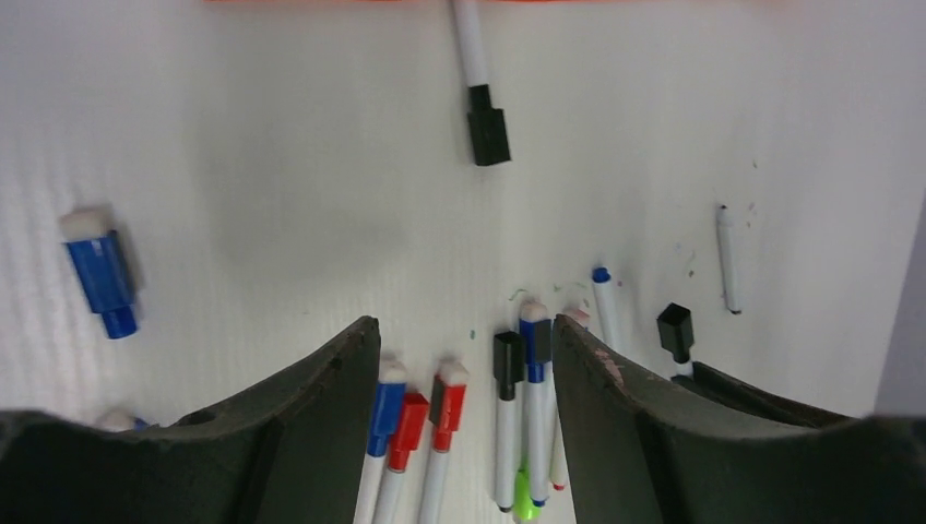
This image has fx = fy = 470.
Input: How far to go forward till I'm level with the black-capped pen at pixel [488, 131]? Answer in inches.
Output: 3.4 inches
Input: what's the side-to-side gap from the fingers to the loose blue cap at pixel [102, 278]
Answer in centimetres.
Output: 10.9 centimetres to the left
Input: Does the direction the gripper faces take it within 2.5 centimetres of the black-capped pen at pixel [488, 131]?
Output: yep
